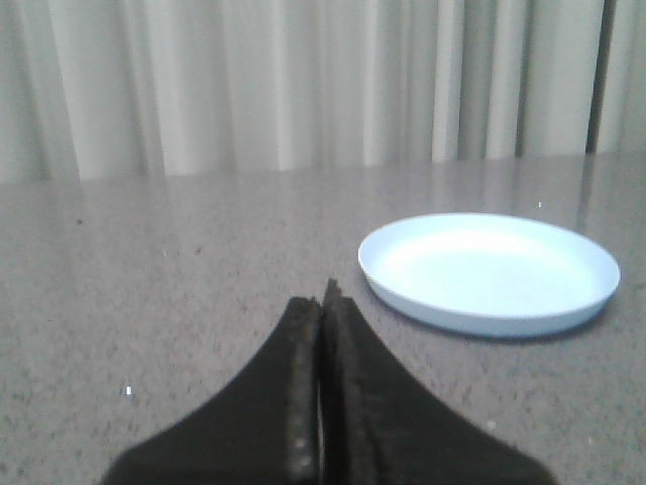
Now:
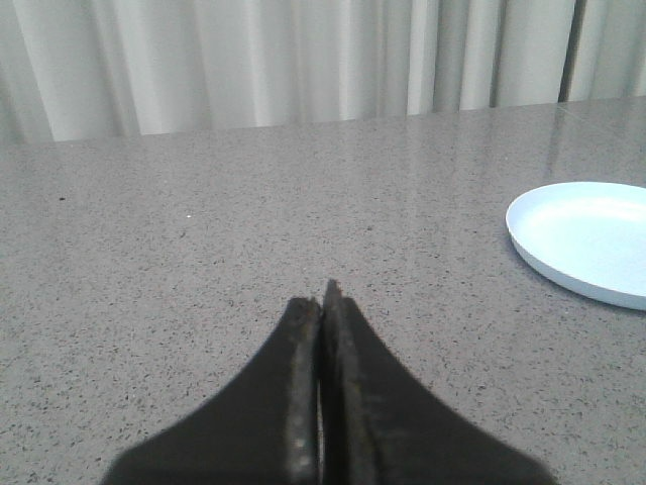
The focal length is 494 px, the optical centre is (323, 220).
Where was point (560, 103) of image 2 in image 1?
[588, 155]
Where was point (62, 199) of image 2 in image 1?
[79, 222]
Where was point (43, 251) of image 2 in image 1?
[53, 262]
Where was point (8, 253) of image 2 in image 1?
[17, 263]
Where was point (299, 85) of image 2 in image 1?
[323, 131]
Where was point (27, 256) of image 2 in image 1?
[36, 266]
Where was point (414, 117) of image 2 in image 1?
[439, 165]
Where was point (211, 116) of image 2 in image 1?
[235, 160]
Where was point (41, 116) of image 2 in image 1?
[71, 155]
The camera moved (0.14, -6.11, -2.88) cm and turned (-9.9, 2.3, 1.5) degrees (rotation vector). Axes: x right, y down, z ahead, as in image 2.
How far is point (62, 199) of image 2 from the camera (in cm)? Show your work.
Same point in image 1: (79, 222)
Lens distortion: small
Corrected for the turn = (79, 222) rotated by (9.9, -2.3, -1.5) degrees = (49, 142)
Disparity in y = 142 - 199 = -57 px
Pixels from centre = 142 - 220 = -78 px
Depth = (focal length · move down - pixels from centre · move ahead) / disparity = (494 · (-6.11) - (-78) · (-2.88)) / (-57) = (-3018.34 - 224.64) / (-57) = -3242.98 / (-57) = 56.9 cm
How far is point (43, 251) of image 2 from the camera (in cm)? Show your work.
Same point in image 1: (53, 262)
Lens distortion: small
Corrected for the turn = (53, 262) rotated by (9.9, -2.3, -1.5) degrees = (27, 184)
Disparity in y = 184 - 251 = -67 px
Pixels from centre = 184 - 220 = -36 px
Depth = (focal length · move down - pixels from centre · move ahead) / disparity = (494 · (-6.11) - (-36) · (-2.88)) / (-67) = (-3018.34 - 103.68) / (-67) = -3122.02 / (-67) = 46.6 cm
